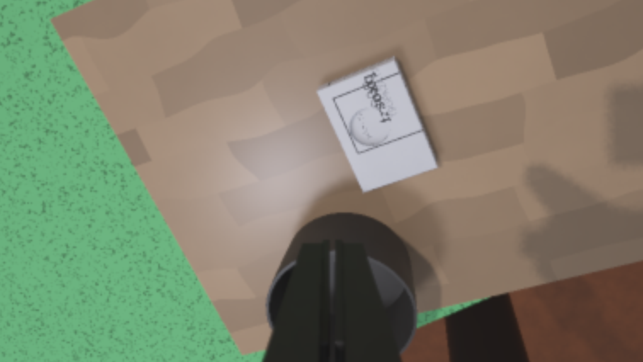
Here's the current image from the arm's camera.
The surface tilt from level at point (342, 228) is 86 deg.
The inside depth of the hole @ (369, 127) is 0.5 centimeters.
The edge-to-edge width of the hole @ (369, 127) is 2.7 centimeters.
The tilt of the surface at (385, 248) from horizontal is 87 deg.
